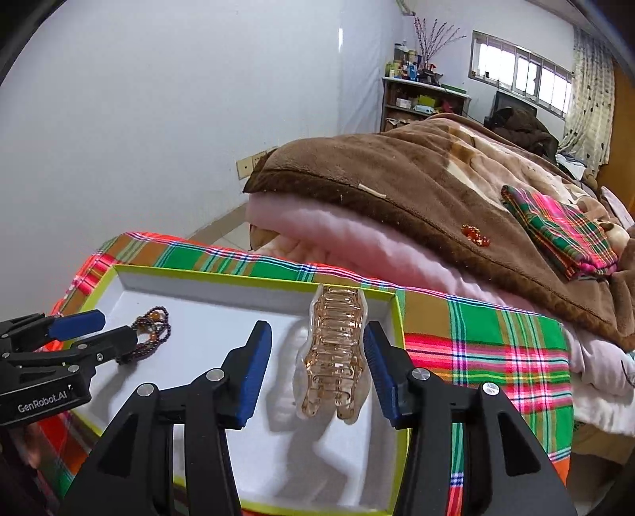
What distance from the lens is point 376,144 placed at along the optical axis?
15.86 inches

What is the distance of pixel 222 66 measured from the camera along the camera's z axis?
2.113 feet

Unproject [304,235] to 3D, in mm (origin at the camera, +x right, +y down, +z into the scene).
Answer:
(-16, -43, 336)

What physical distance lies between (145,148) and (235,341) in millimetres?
810

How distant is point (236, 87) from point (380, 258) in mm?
932

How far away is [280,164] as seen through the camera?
36.1 centimetres

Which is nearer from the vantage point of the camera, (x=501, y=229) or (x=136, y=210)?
(x=501, y=229)

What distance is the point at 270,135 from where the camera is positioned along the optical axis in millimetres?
1035

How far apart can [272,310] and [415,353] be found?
11.8cm

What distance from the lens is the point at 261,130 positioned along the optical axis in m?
0.976

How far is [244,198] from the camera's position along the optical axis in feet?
3.606

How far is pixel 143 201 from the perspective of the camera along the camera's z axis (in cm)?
68.9

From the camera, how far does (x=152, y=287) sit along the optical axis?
0.202 m

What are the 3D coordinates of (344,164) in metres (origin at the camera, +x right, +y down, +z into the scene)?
(0.043, -0.153, 0.343)

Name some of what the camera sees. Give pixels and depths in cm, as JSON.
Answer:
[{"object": "brown fleece blanket", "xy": [417, 187], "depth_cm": 34.0}, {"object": "pink quilt", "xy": [326, 230], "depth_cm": 31.6}]

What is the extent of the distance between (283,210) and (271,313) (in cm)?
19.5

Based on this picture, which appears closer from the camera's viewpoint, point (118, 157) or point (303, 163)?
point (303, 163)

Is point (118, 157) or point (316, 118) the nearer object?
point (118, 157)
